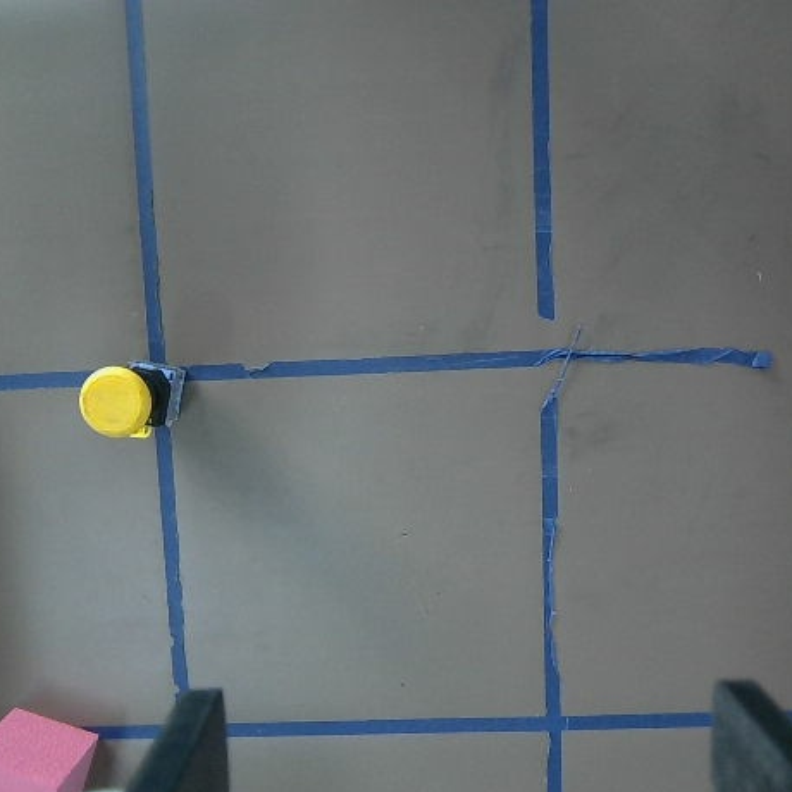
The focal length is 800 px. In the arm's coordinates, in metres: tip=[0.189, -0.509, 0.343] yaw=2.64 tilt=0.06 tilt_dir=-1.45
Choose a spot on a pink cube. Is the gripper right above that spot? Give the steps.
Pink cube: at (31, 761)
Where the gripper would land: (449, 478)
Offset right in the image ≈ -0.258 m
Offset up in the image ≈ -0.166 m
Image right, in the arm's axes = (cos(yaw), sin(yaw)) = (cos(2.64), sin(2.64)) = (-0.877, 0.481)
Image up, in the arm's axes = (-sin(yaw), cos(yaw)) = (-0.481, -0.877)
Move = offset right · image right + offset up · image up = -0.258 · (-0.877, 0.481) + (-0.166) · (-0.481, -0.877) = (0.306, 0.021) m
Target = tip + move = (0.189, -0.509) + (0.306, 0.021) = (0.495, -0.488) m
Distance to move = √(0.306² + 0.021²) = 0.307 m
Lined up (within 0.02 m)? 0.307 ≥ 0.02, so no
